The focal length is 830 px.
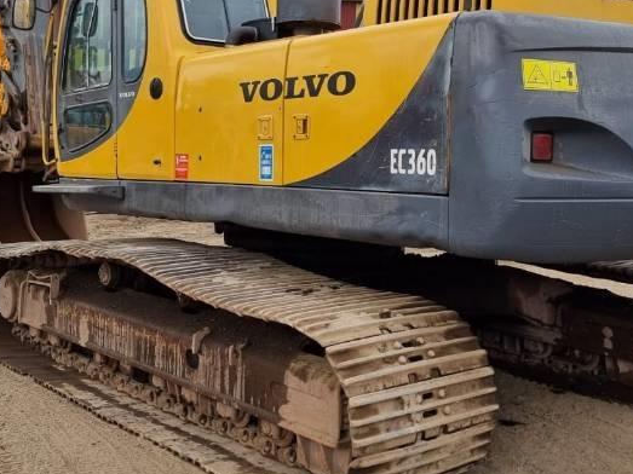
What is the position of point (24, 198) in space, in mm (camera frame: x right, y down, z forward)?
(-2906, -393, 8478)

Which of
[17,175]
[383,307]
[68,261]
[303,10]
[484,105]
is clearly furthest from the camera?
[17,175]

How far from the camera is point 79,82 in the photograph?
17.5 ft

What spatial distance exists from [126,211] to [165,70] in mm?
922

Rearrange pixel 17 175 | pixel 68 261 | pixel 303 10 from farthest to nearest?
pixel 17 175 > pixel 68 261 > pixel 303 10

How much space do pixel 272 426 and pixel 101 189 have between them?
2029 millimetres

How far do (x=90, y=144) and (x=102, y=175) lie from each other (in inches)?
10.4

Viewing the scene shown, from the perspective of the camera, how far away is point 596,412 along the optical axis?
453 cm

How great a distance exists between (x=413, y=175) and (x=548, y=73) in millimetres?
628

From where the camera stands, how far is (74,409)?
483 cm

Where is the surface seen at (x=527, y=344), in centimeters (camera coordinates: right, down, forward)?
(129, 65, 509)

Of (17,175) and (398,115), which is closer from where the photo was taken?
(398,115)

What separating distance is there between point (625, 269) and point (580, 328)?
0.42 metres

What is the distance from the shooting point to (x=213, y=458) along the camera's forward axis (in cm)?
388

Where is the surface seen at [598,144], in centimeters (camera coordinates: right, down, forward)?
(103, -34, 297)

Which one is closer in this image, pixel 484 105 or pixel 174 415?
pixel 484 105

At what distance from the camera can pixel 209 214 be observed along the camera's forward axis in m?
4.18

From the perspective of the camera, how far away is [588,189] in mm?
2912

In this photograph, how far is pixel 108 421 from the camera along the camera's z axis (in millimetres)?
4548

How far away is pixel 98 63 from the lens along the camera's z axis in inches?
200

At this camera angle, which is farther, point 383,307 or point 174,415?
point 174,415

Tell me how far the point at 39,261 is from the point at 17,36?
3172 mm

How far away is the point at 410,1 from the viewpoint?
3.55 m
